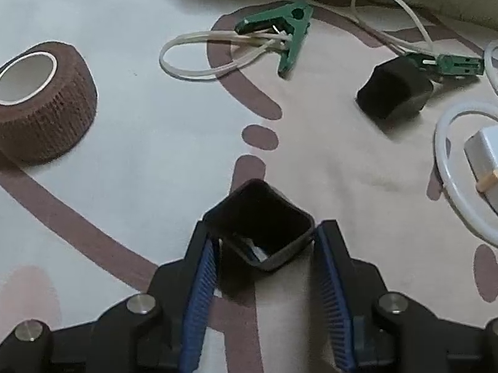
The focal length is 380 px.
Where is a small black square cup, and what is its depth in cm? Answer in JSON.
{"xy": [258, 230], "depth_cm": 10.7}
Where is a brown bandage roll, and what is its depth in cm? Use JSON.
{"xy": [40, 101], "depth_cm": 11.4}
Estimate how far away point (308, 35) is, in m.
0.191
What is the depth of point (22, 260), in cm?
10.6
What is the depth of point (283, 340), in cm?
10.9
